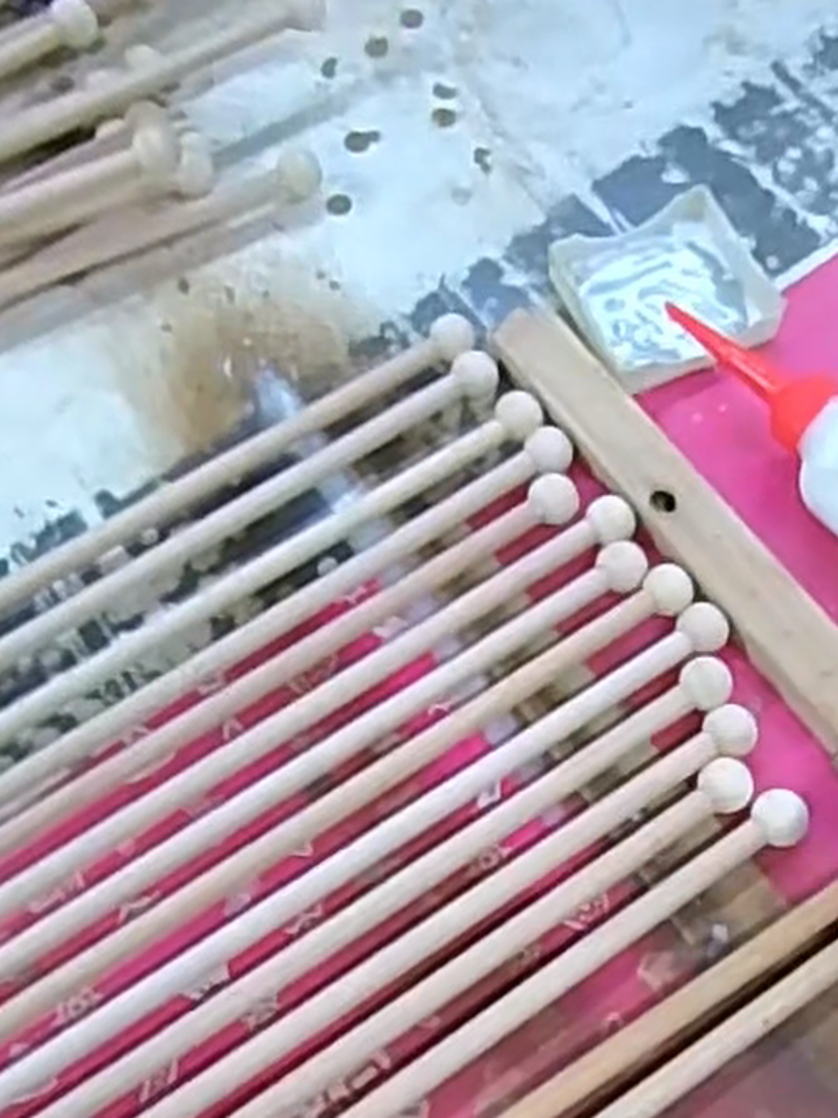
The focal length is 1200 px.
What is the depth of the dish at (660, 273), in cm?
49.6
